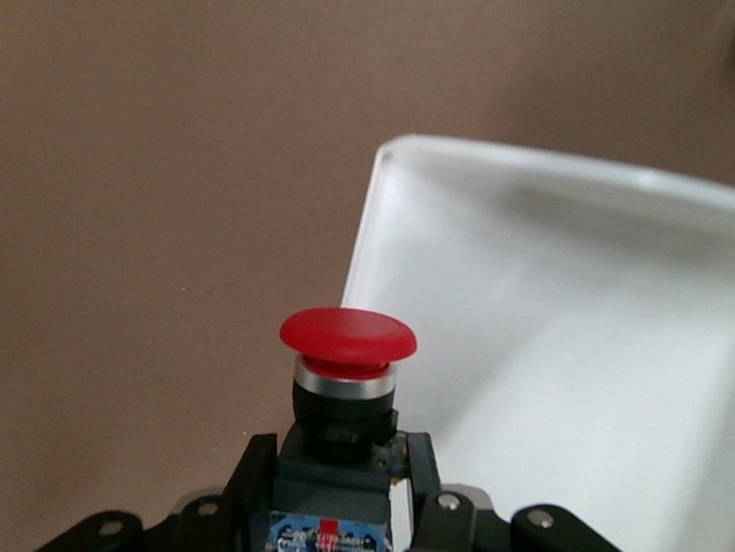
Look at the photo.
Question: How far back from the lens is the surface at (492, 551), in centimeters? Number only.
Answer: 10.6

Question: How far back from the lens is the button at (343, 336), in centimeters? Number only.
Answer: 13.6

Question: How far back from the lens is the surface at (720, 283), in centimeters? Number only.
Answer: 19.7

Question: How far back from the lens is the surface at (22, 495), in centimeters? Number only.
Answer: 38.3

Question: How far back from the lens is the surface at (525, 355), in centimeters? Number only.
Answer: 20.0

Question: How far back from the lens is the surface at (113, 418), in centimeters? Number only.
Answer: 37.1

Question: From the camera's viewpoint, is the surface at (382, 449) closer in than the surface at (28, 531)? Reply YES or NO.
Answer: YES.

